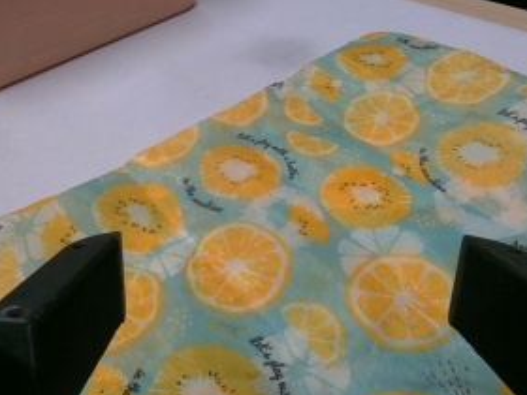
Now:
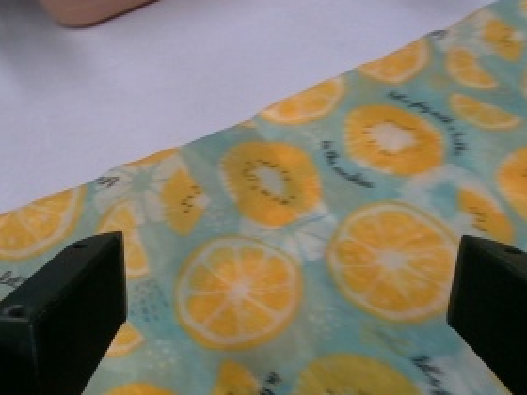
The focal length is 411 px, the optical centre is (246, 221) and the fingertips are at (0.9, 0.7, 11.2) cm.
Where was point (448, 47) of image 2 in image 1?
[285, 95]
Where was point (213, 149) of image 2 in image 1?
[88, 193]
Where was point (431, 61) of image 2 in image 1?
[272, 106]
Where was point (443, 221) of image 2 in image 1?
[276, 230]
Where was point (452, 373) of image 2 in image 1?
[280, 346]
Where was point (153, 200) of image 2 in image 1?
[34, 241]
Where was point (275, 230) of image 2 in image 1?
[143, 254]
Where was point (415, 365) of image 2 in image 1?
[251, 345]
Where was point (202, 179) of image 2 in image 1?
[78, 219]
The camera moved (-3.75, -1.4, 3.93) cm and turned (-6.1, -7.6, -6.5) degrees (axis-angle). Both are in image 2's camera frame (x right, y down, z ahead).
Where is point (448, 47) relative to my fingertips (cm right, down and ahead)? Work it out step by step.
In image 1: (285, 95)
Lens distortion: small
With the camera's turn undone = (285, 95) rotated by (6.1, 7.6, 6.5) degrees = (361, 50)
Parallax in x = 361 - 448 = -87 px
Pixels from centre = 361 - 246 = 115 px
Depth = (focal length * move right - pixels from centre * move ahead) / parallax = (411 * (-3.75) - 115 * 3.93) / (-87) = (-1541.25 - 451.95) / (-87) = -1993.2 / (-87) = 22.9 cm
Right of the camera: about 11.4 cm
Down from the camera: about -9.8 cm
Offset = (right, down, depth) - fingertips = (11.4, -9.8, 22.9) - (0.9, 0.7, 11.2) = (10.5, -10.5, 11.7) cm
If I closed now, would that point be between the fingertips? no
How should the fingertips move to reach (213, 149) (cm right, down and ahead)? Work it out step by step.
In image 1: (88, 193)
Lens distortion: small
With the camera's turn undone = (88, 193) rotated by (6.1, 7.6, 6.5) degrees = (152, 136)
Parallax in x = 152 - 213 = -61 px
Pixels from centre = 152 - 246 = -94 px
Depth = (focal length * move right - pixels from centre * move ahead) / parallax = (411 * (-3.75) - (-94) * 3.93) / (-61) = (-1541.25 - (-369.42)) / (-61) = -1171.83 / (-61) = 19.2 cm
Right of the camera = (x - centre x) * depth / focal length = (213 - 246) * 19.2 / 411 = -1.5 cm
Down from the camera = (y - centre y) * depth / focal length = (149 - 221) * 19.2 / 411 = -3.4 cm
Offset = (right, down, depth) - fingertips = (-1.5, -3.4, 19.2) - (0.9, 0.7, 11.2) = (-2.4, -4.1, 8.0) cm
If I closed now, would that point be between the fingertips? no
